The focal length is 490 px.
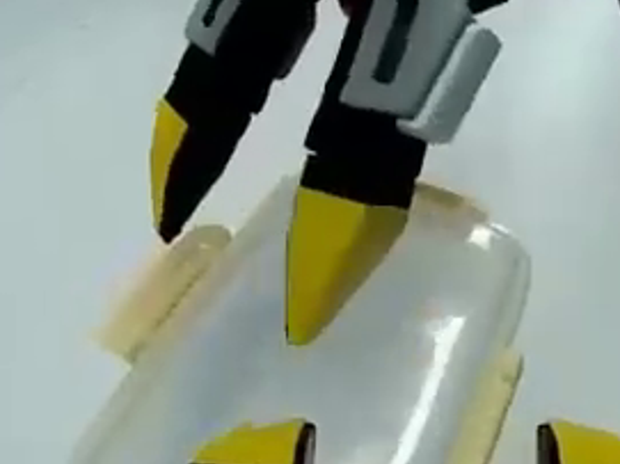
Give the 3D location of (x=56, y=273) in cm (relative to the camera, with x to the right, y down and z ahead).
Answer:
(-15.6, 2.6, 26.5)

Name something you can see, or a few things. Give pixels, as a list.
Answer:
- clear container (369, 369)

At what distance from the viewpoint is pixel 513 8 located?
0.476 metres

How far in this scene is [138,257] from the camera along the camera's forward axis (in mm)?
269

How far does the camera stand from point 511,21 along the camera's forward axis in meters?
0.450

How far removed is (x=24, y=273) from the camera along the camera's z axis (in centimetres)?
26.6

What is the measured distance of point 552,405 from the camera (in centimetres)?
19.4

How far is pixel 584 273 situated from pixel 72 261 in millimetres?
301

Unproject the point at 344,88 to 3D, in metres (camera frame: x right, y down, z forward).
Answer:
(0.008, -0.035, 0.115)

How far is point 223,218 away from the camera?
285mm

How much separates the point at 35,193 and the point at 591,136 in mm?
417

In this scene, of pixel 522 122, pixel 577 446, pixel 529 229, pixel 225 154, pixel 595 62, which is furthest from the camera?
pixel 595 62

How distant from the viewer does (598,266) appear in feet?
0.792

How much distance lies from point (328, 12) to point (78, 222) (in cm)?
32.4

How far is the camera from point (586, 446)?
8.6 cm

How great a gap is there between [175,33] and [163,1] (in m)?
0.106

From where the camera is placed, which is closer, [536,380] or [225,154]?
[225,154]

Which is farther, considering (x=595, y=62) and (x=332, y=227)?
(x=595, y=62)
